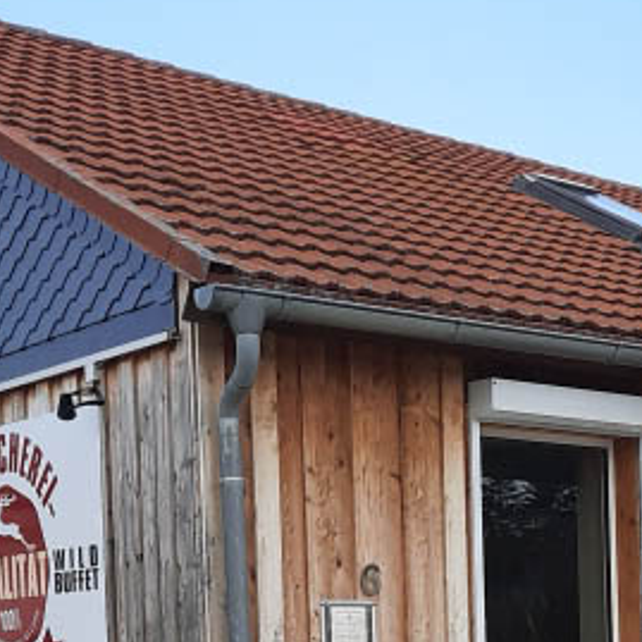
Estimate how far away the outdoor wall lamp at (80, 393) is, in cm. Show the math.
Edges: (55, 409), (103, 388)
Actual size ~ 27.0 cm
Size in pixels = sqrt((103 - 55)**2 + (409 - 388)**2) = 52 px
Focal length ~ 1790 px
Depth = focal length * actual size / size in pixels = 1790 * 27.0 / 52 = 929.4 cm
